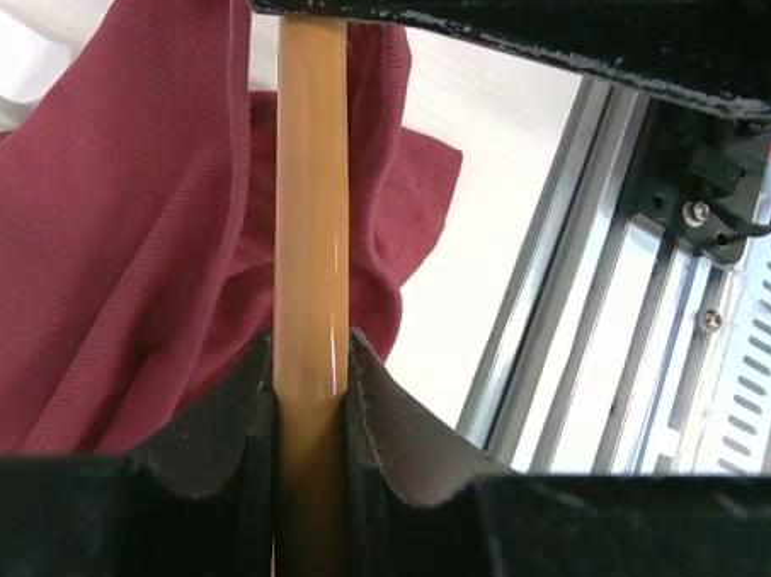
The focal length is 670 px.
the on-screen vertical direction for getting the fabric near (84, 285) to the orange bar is up
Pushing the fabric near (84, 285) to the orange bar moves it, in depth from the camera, closer
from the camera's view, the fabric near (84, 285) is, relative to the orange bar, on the left.
